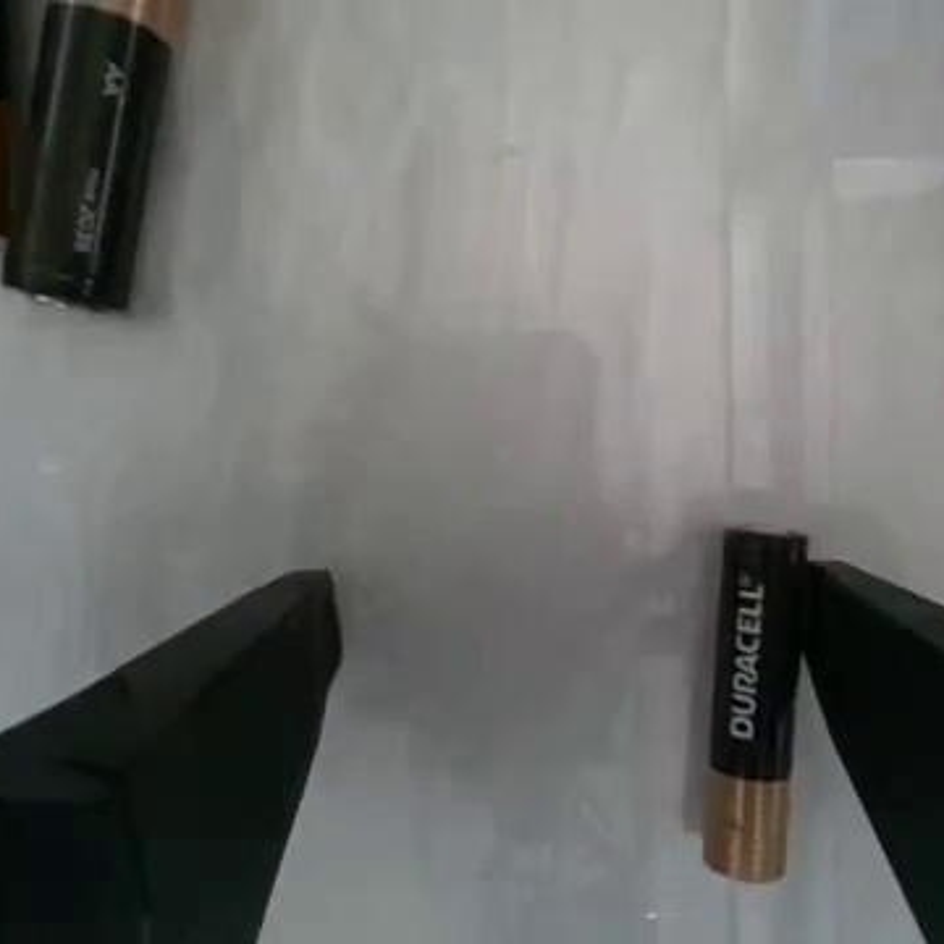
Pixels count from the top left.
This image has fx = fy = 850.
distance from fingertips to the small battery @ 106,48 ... 85 mm
